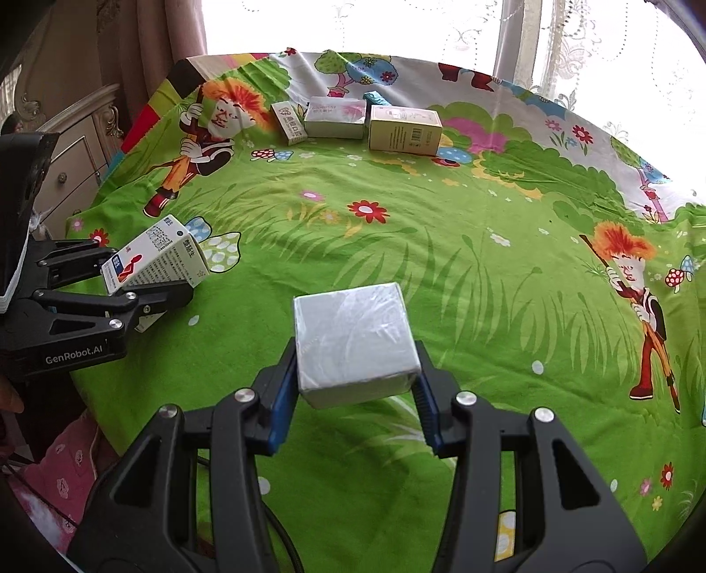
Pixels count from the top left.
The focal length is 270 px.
Q: Work out how far the plastic-wrapped white box @ [353, 337] is from the spot at [484, 347].
A: Approximately 4.0 inches.
Q: Please report the distance between the lens and the plastic-wrapped white box @ [353, 337].
A: Approximately 3.8 inches.
Q: The spot at [146, 207] is how far from the spot at [550, 231]?
A: About 18.0 inches apart.
Q: Which is farther away in this picture, the spot at [196, 161] or the spot at [550, 231]?
A: The spot at [196, 161] is deeper.
